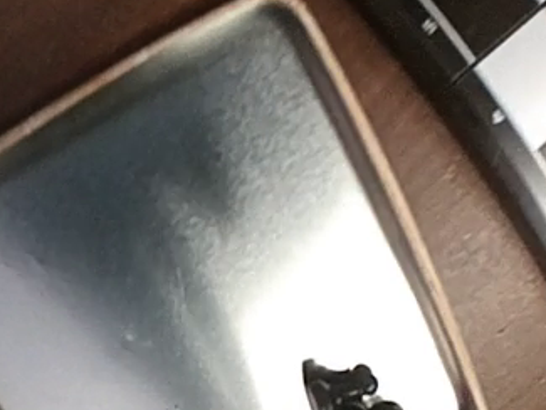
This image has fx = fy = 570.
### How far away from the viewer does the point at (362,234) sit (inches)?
7.0 in.

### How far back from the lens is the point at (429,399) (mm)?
187 mm.

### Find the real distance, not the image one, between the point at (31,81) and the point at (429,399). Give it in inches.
6.8 in.

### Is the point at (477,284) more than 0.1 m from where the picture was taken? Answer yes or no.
Yes.

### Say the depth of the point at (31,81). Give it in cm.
16.7 cm.

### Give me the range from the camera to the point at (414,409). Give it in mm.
187 mm.

